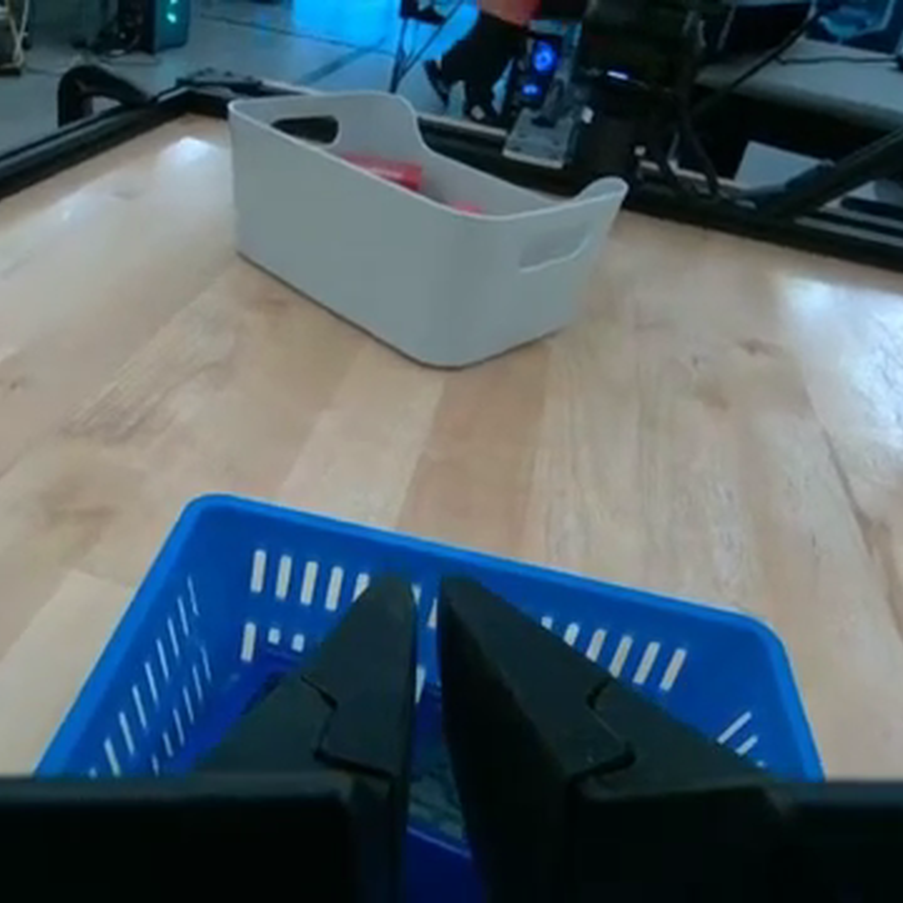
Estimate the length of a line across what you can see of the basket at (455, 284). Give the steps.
Physical span ~ 20.0 cm
Edges: (233, 164), (579, 292)
Span in pixels = sqrt((579 - 233)**2 + (292 - 164)**2) = 369 px
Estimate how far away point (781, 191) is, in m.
0.648
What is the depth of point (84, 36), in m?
4.519
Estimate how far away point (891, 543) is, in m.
0.343
